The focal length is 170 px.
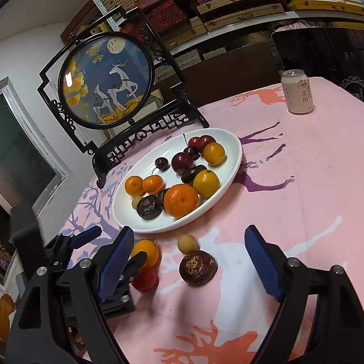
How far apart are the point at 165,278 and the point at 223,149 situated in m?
0.213

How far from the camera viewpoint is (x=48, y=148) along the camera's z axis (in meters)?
1.068

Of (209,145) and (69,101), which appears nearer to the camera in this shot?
(209,145)

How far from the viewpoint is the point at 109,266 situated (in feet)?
0.248

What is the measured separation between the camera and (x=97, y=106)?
1.441 ft

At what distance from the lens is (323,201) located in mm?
148

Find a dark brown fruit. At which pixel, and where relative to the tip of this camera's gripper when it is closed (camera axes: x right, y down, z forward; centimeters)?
(198, 268), offset (0.8, 5.2, 3.2)

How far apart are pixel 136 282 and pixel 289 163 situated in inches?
10.26

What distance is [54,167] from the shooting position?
1.152 meters

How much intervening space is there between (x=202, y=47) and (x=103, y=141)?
3.888 feet

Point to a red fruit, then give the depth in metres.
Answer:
(145, 280), 0.178 metres

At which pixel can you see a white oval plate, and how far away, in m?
[232, 139], 0.284 m

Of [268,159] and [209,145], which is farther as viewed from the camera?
[209,145]

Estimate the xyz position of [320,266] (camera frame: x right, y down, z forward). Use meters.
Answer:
(0.128, 0.079, 0.106)

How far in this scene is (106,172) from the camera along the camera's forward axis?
56.8cm

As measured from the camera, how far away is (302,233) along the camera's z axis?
14.1 centimetres

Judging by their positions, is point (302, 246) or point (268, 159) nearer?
point (302, 246)

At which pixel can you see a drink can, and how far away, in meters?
[297,90], 0.249 meters

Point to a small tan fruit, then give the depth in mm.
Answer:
[187, 243], 191 mm

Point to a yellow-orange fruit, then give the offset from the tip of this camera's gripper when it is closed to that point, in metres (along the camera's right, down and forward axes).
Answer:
(148, 249), offset (-0.050, 0.049, 0.077)

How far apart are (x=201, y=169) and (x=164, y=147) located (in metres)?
0.178

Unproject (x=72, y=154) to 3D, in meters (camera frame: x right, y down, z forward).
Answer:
(-0.920, -0.227, 1.220)

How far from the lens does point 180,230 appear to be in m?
0.234
